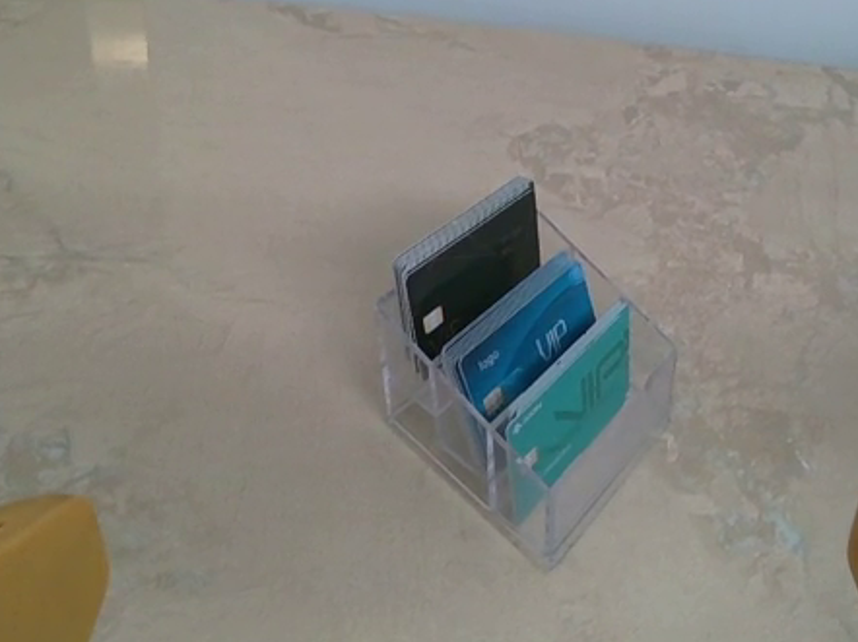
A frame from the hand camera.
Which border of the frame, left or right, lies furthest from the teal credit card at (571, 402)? Left.
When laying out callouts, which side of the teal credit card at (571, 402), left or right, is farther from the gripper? Right.
